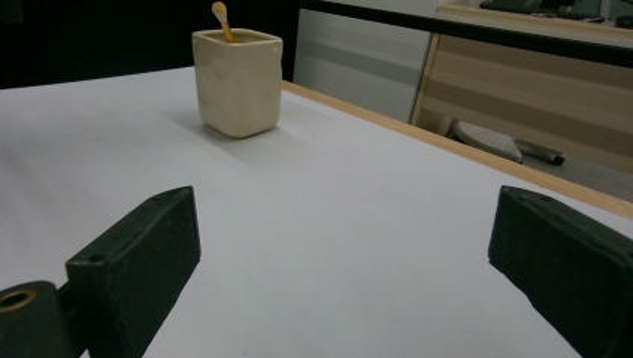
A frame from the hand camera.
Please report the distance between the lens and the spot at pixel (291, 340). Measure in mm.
177 millimeters

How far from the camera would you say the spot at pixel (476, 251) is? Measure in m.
0.254 meters

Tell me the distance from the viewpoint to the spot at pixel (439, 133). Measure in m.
1.921 meters

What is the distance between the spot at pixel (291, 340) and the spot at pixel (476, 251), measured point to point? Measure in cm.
16.3 centimeters

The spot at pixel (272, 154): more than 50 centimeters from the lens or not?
no

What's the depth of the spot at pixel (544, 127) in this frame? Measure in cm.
121.9 centimeters

